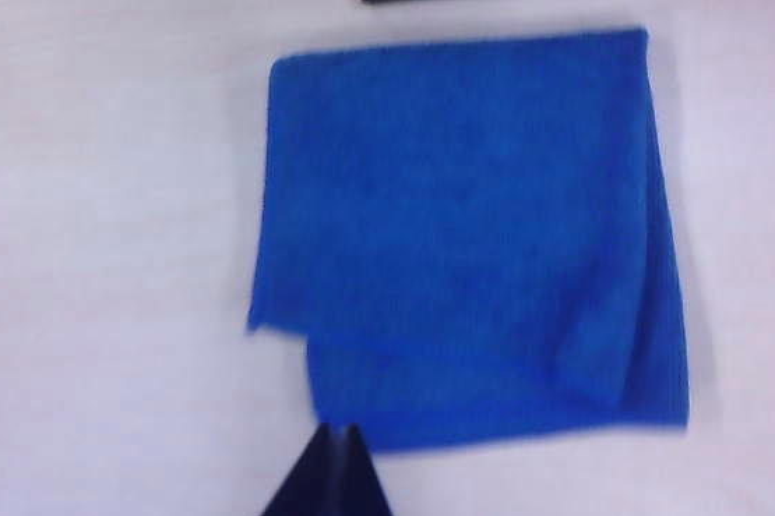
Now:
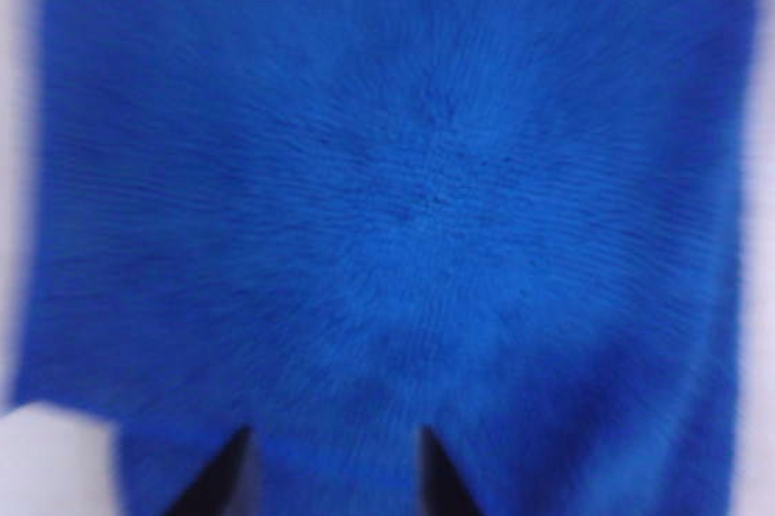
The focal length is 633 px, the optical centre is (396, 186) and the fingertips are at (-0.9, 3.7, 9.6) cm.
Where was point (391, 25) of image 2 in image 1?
[446, 95]
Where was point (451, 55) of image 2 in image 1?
[480, 107]
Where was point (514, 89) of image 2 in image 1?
[515, 121]
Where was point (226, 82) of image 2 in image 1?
[365, 134]
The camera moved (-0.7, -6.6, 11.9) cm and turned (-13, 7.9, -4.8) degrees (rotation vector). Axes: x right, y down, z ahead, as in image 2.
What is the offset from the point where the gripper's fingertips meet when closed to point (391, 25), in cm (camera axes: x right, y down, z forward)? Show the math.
In image 1: (446, 95)
Lens distortion: small
Corrected for the turn = (446, 95) rotated by (13, -7.9, 4.8) degrees = (373, -58)
Shift in y = -58 - 25 = -83 px
Pixels from centre = -58 - 186 = -244 px
Depth = (focal length * move down - pixels from centre * move ahead) / shift = (633 * (-6.6) - (-244) * 11.9) / (-83) = (-4177.8 - (-2903.6)) / (-83) = -1274.2 / (-83) = 15.4 cm
Right of the camera = (x - centre x) * depth / focal length = (391 - 396) * 15.4 / 633 = -0.1 cm
Down from the camera = (y - centre y) * depth / focal length = (25 - 186) * 15.4 / 633 = -3.9 cm
Offset = (right, down, depth) - fingertips = (-0.1, -3.9, 15.4) - (-0.9, 3.7, 9.6) = (0.8, -7.6, 5.8) cm
Is that point where the fingertips would close? no
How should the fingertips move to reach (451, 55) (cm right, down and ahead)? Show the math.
In image 1: (480, 107)
Lens distortion: small
Corrected for the turn = (480, 107) rotated by (13, -7.9, 4.8) degrees = (407, -40)
Shift in y = -40 - 55 = -95 px
Pixels from centre = -40 - 186 = -226 px
Depth = (focal length * move down - pixels from centre * move ahead) / shift = (633 * (-6.6) - (-226) * 11.9) / (-95) = (-4177.8 - (-2689.4)) / (-95) = -1488.4 / (-95) = 15.7 cm
Right of the camera = (x - centre x) * depth / focal length = (451 - 396) * 15.7 / 633 = 1.4 cm
Down from the camera = (y - centre y) * depth / focal length = (55 - 186) * 15.7 / 633 = -3.2 cm
Offset = (right, down, depth) - fingertips = (1.4, -3.2, 15.7) - (-0.9, 3.7, 9.6) = (2.3, -6.9, 6.1) cm
Is that point where the fingertips would close? no
